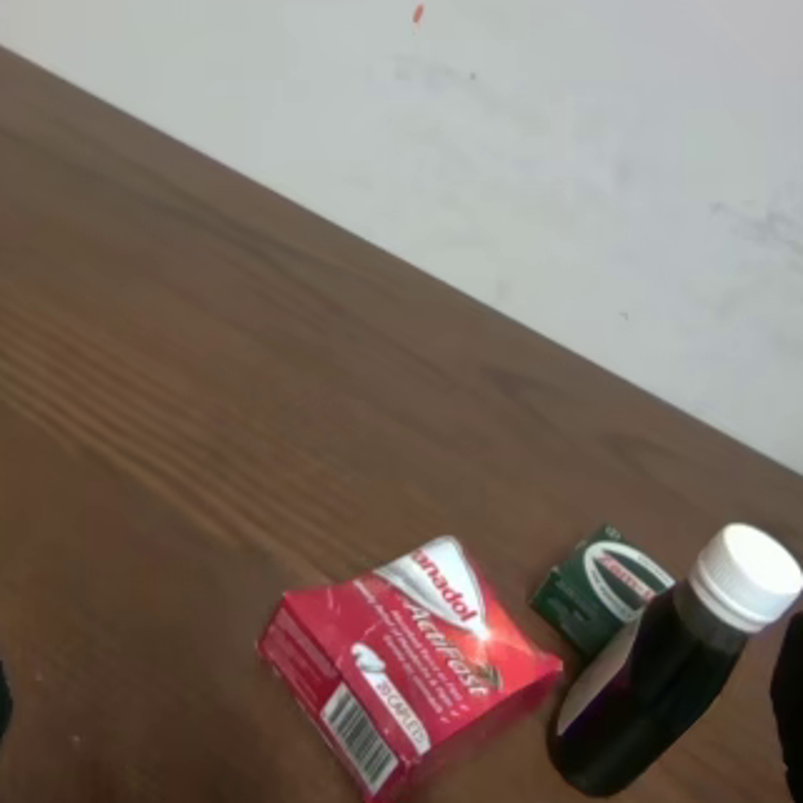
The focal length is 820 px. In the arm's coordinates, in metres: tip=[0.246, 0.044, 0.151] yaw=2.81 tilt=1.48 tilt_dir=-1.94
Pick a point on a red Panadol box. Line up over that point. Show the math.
Red Panadol box: pixel (396, 646)
Going straight down, the gripper lands: below the picture
Error right in the picture ≈ 0.065 m
Error up in the picture ≈ 0.120 m
Picture right, in the arm's axes = (cos(yaw), sin(yaw)) = (cos(2.81), sin(2.81)) = (-0.946, 0.326)
Picture up, in the arm's axes = (-sin(yaw), cos(yaw)) = (-0.326, -0.946)
Move = error right · picture right + error up · picture up = 0.065 · (-0.946, 0.326) + 0.120 · (-0.326, -0.946) = (-0.101, -0.092) m
New position = tip + move = (0.246, 0.044) + (-0.101, -0.092) = (0.145, -0.048) m
Length of the move = √((-0.101)² + (-0.092)²) = 0.137 m
Lined up already (within 0.02 m)? 0.137 ≥ 0.02, so no
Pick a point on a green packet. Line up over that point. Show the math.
Green packet: pixel (606, 581)
Going straight down, the gripper lands: below the picture
Error right in the picture ≈ 0.173 m
Error up in the picture ≈ 0.196 m
Picture right, in the arm's axes = (cos(yaw), sin(yaw)) = (cos(2.81), sin(2.81)) = (-0.946, 0.326)
Picture up, in the arm's axes = (-sin(yaw), cos(yaw)) = (-0.326, -0.946)
Move = error right · picture right + error up · picture up = 0.173 · (-0.946, 0.326) + 0.196 · (-0.326, -0.946) = (-0.228, -0.129) m
New position = tip + move = (0.246, 0.044) + (-0.228, -0.129) = (0.018, -0.085) m
Length of the move = √((-0.228)² + (-0.129)²) = 0.262 m
Lined up already (within 0.02 m)? 0.262 ≥ 0.02, so no
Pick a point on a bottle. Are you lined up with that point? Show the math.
Bottle: pixel (651, 681)
Going straight down, the gripper lands: below the picture
Error right in the picture ≈ 0.149 m
Error up in the picture ≈ 0.115 m
Picture right, in the arm's axes = (cos(yaw), sin(yaw)) = (cos(2.81), sin(2.81)) = (-0.946, 0.326)
Picture up, in the arm's axes = (-sin(yaw), cos(yaw)) = (-0.326, -0.946)
Move = error right · picture right + error up · picture up = 0.149 · (-0.946, 0.326) + 0.115 · (-0.326, -0.946) = (-0.178, -0.060) m
New position = tip + move = (0.246, 0.044) + (-0.178, -0.060) = (0.068, -0.016) m
Length of the move = √((-0.178)² + (-0.060)²) = 0.188 m
Lined up (within 0.02 m)? 0.188 ≥ 0.02, so no
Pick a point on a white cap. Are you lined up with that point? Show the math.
White cap: pixel (746, 579)
Going straight down, the gripper lands: below the picture
Error right in the picture ≈ 0.154 m
Error up in the picture ≈ 0.121 m
Picture right, in the arm's axes = (cos(yaw), sin(yaw)) = (cos(2.81), sin(2.81)) = (-0.946, 0.326)
Picture up, in the arm's axes = (-sin(yaw), cos(yaw)) = (-0.326, -0.946)
Move = error right · picture right + error up · picture up = 0.154 · (-0.946, 0.326) + 0.121 · (-0.326, -0.946) = (-0.185, -0.064) m
New position = tip + move = (0.246, 0.044) + (-0.185, -0.064) = (0.061, -0.020) m
Length of the move = √((-0.185)² + (-0.064)²) = 0.196 m
Lined up (within 0.02 m)? 0.196 ≥ 0.02, so no
